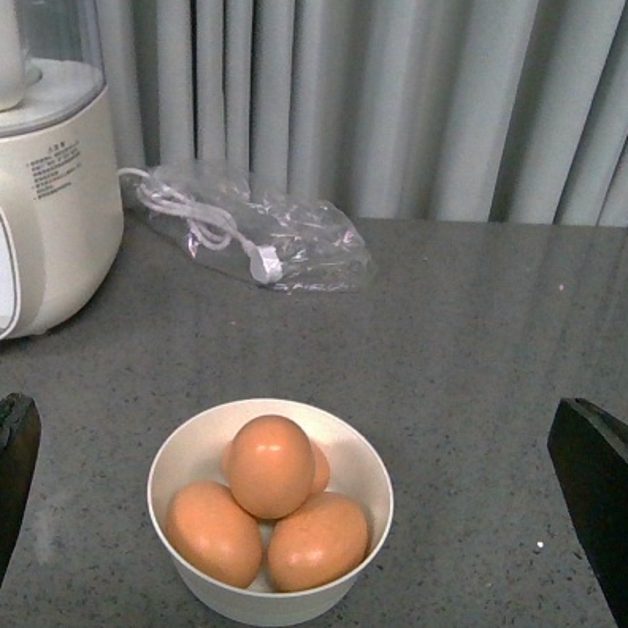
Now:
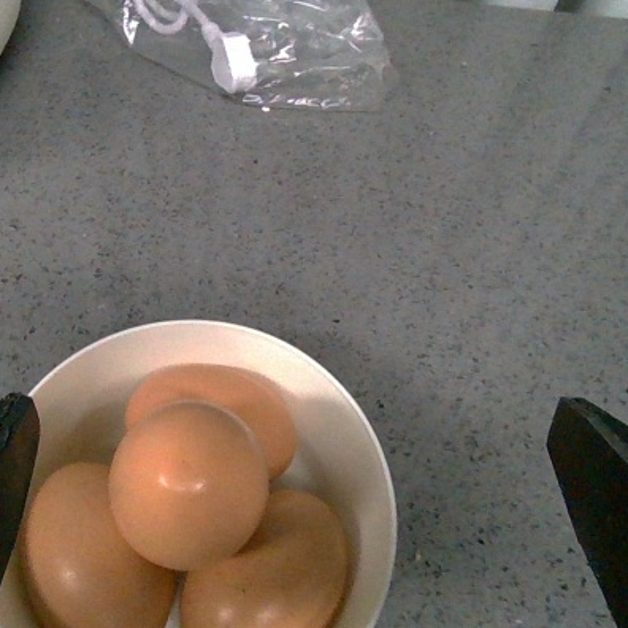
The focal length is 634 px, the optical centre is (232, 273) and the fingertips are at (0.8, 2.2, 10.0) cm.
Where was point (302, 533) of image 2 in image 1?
[337, 504]
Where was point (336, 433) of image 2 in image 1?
[355, 461]
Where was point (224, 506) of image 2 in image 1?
[293, 464]
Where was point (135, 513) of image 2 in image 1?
[241, 473]
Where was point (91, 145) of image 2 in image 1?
[173, 319]
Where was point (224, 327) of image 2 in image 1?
[280, 403]
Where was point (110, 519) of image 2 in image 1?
[223, 499]
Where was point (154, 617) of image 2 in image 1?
[252, 553]
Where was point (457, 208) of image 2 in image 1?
[427, 347]
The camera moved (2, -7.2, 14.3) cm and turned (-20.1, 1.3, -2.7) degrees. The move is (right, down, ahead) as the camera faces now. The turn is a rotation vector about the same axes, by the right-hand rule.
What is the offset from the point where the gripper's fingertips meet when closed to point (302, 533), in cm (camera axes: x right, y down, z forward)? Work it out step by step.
Same point in image 1: (337, 504)
Lens distortion: small
Without the rotation = (337, 504) rotated by (20.1, -1.3, 2.7) degrees = (311, 276)
Parallax in y = 276 − 533 = -257 px
Pixels from centre = 276 − 273 = 3 px
Depth = (focal length × move down − pixels from centre × move ahead) / parallax = (634 × (-7.2) − 3 × 14.3) / (-257) = (-4564.8 − 42.9) / (-257) = -4607.7 / (-257) = 17.9 cm
Right of the camera = (x − centre x) × depth / focal length = (302 − 232) × 17.9 / 634 = 2.0 cm
Down from the camera = (y − centre y) × depth / focal length = (533 − 273) × 17.9 / 634 = 7.3 cm
Offset = (right, down, depth) − fingertips = (2.0, 7.3, 17.9) − (0.8, 2.2, 10.0) = (1.2, 5.1, 7.9) cm
Between the fingers? no
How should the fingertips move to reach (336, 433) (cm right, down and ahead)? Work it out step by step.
Same point in image 1: (355, 461)
Lens distortion: small
Without the rotation = (355, 461) rotated by (20.1, -1.3, 2.7) degrees = (332, 238)
Parallax in y = 238 − 433 = -195 px
Pixels from centre = 238 − 273 = -35 px
Depth = (focal length × move down − pixels from centre × move ahead) / parallax = (634 × (-7.2) − (-35) × 14.3) / (-195) = (-4564.8 − (-500.5)) / (-195) = -4064.3 / (-195) = 20.8 cm
Right of the camera = (x − centre x) × depth / focal length = (336 − 232) × 20.8 / 634 = 3.4 cm
Down from the camera = (y − centre y) × depth / focal length = (433 − 273) × 20.8 / 634 = 5.2 cm
Offset = (right, down, depth) − fingertips = (3.4, 5.2, 20.8) − (0.8, 2.2, 10.0) = (2.6, 3.0, 10.8) cm
Between the fingers? no
